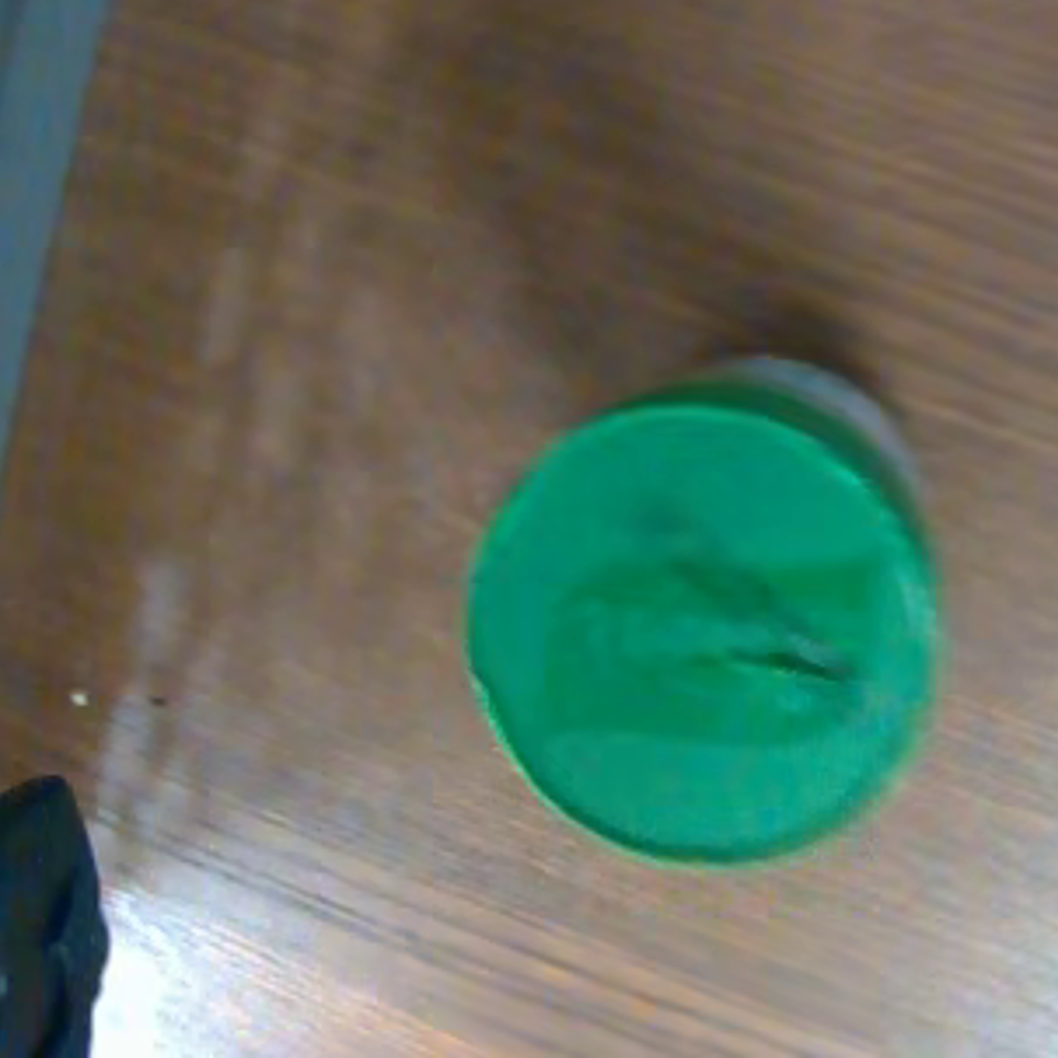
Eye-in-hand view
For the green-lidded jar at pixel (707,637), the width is 6.6 centimeters.
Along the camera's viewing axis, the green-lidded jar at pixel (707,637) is 15.4 centimeters out.
